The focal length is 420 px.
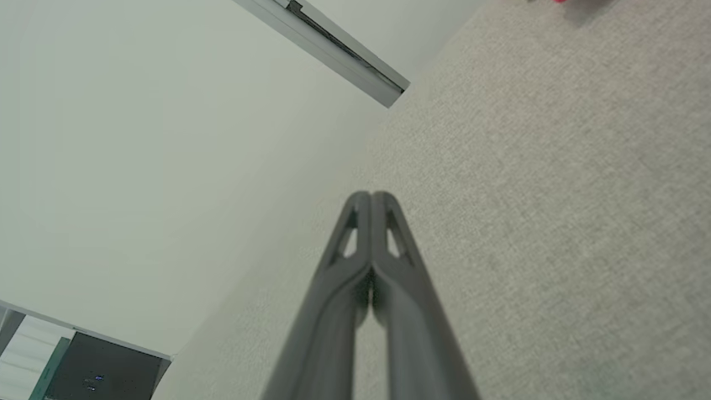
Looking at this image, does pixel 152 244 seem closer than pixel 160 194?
No

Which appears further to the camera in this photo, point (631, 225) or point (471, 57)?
point (471, 57)

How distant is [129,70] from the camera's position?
70.2cm

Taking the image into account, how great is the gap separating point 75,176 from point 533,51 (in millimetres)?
880

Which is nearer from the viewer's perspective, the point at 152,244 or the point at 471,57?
the point at 471,57

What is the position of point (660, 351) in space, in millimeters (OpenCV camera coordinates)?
(104, 52, 136)

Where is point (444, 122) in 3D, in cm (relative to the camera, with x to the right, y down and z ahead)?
(6.8, -6.1, 31.5)

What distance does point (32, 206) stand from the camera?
87.7 centimetres

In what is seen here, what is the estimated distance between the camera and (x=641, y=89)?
18.3 cm

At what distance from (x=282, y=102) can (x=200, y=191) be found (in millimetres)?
271

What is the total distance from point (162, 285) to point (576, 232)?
3.430 ft

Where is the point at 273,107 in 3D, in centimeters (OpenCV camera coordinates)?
(-14.8, -17.0, 75.1)

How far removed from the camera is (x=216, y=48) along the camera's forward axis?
0.68 m

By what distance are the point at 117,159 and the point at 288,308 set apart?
0.62m

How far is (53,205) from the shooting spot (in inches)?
34.48

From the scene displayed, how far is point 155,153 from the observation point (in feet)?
2.64

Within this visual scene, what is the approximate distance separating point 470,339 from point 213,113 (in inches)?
26.68

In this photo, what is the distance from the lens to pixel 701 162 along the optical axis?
0.15 m

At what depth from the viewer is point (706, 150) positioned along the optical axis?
149mm

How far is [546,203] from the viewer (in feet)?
0.65

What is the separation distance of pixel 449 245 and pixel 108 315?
113.3 centimetres

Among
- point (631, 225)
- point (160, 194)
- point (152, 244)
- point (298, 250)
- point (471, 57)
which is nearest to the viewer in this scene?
point (631, 225)

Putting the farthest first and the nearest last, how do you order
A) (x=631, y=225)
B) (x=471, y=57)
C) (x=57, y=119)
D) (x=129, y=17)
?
(x=57, y=119) → (x=129, y=17) → (x=471, y=57) → (x=631, y=225)
